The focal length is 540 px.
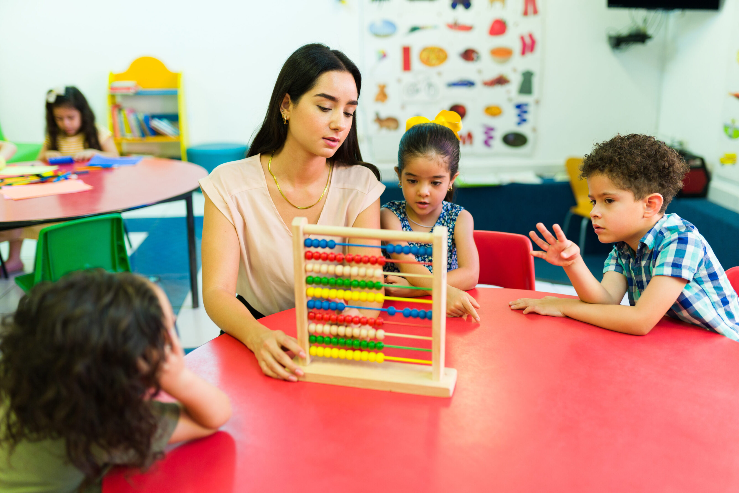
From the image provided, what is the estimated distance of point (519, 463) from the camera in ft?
3.04

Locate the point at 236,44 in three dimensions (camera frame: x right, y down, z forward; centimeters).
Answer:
(-148, -225, 605)

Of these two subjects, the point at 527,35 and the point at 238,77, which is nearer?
the point at 527,35

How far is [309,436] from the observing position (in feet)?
3.29

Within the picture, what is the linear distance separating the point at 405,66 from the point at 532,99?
4.09ft

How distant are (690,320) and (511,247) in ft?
2.50

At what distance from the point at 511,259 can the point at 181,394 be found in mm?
1516

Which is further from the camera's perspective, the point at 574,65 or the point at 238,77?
the point at 238,77

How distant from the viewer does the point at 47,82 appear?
20.0 feet

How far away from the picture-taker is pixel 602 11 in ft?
16.3

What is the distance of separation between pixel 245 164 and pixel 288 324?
59cm

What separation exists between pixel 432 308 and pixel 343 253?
0.58m

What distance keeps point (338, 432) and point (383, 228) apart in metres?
1.09

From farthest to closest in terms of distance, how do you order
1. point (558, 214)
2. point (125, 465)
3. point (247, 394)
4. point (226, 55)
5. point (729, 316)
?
point (226, 55) → point (558, 214) → point (729, 316) → point (247, 394) → point (125, 465)

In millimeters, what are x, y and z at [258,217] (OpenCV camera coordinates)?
(-347, -91, 1699)

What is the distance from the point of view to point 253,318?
4.50ft

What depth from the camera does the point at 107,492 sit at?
88cm

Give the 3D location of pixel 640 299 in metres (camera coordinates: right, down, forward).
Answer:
(0.70, 0.14, 1.40)

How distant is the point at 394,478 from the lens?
90 cm

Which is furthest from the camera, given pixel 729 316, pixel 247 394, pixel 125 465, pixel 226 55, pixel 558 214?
pixel 226 55

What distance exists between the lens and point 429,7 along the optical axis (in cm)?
504

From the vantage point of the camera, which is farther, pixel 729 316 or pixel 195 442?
pixel 729 316

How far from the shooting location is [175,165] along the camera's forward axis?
3654 millimetres
